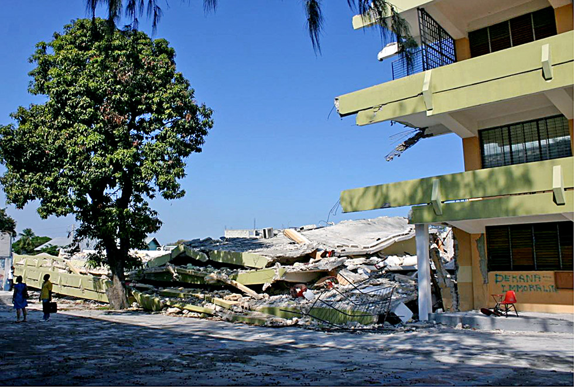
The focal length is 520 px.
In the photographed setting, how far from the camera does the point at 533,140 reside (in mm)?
15102

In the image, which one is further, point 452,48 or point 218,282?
point 218,282

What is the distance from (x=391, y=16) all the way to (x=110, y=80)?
1464 centimetres

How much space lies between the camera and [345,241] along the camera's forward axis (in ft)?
78.9

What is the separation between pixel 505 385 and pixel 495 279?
9210mm

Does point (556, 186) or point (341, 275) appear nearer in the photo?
point (556, 186)

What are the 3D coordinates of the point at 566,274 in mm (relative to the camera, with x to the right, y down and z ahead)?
(7536, 2170, 14117)

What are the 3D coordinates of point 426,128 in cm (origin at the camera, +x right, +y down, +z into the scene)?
(462, -214, 1733)

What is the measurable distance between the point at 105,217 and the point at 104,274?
262 inches

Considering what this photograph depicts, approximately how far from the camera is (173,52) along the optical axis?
68.0ft

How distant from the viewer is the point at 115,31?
596cm

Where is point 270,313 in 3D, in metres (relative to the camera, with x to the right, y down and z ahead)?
(-0.54, 4.03, 17.53)

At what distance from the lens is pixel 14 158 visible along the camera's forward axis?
19.1 metres

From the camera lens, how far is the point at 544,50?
1284 cm

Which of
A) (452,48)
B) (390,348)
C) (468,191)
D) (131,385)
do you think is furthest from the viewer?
(452,48)

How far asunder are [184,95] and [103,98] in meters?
2.90

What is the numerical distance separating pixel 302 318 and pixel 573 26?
11.4 metres

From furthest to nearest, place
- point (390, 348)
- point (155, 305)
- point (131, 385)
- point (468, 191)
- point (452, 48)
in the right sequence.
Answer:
1. point (155, 305)
2. point (452, 48)
3. point (468, 191)
4. point (390, 348)
5. point (131, 385)

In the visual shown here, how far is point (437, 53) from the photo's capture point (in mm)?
16359

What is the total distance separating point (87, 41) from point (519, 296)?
17.0m

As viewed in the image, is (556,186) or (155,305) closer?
(556,186)

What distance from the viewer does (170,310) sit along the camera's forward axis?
64.8ft

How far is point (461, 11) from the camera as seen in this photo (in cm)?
1603
